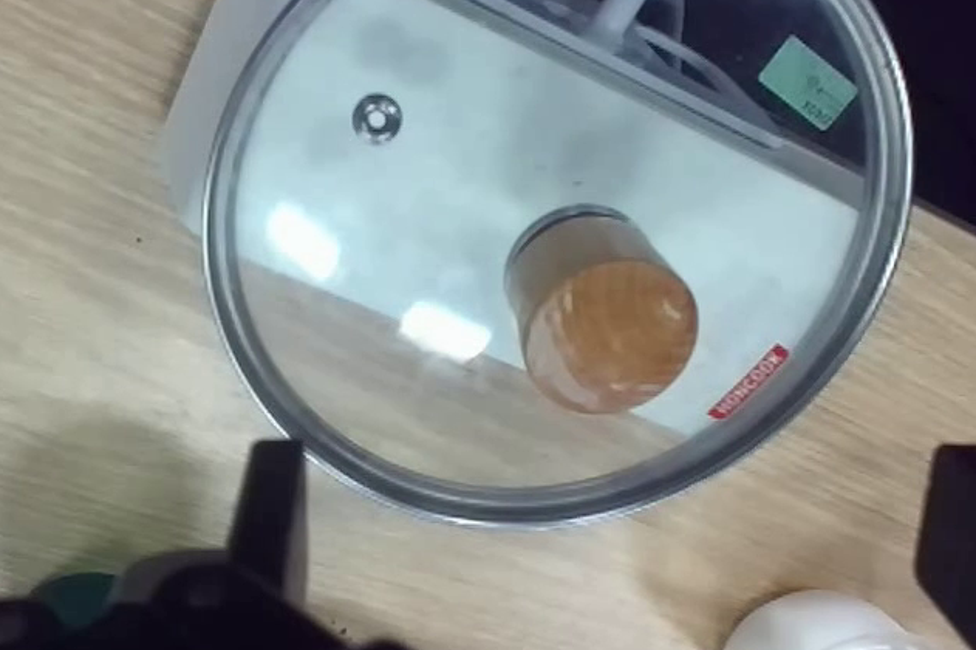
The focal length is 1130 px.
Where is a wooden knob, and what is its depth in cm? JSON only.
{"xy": [607, 313], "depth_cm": 22.8}
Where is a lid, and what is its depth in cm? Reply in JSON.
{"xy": [566, 150], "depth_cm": 28.0}
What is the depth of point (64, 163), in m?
0.328
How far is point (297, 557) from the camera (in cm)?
13.4
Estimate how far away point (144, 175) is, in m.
0.333
